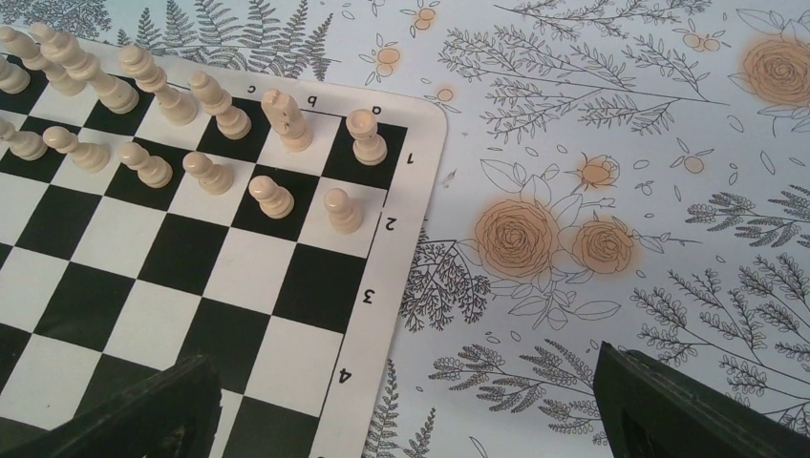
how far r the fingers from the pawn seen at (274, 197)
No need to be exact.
Roughly 13 cm.

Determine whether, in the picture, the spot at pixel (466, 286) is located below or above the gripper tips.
In the picture, the spot at pixel (466, 286) is above the gripper tips.

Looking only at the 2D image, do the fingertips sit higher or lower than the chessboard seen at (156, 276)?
In the 2D image, the fingertips appear lower than the chessboard seen at (156, 276).

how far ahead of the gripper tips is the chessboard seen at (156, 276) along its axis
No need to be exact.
10 cm in the pointing direction.

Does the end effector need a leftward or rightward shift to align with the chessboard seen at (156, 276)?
Left for the chessboard seen at (156, 276).

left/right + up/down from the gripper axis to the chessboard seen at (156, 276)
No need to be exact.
The gripper should go 13 cm to the left and 4 cm down.

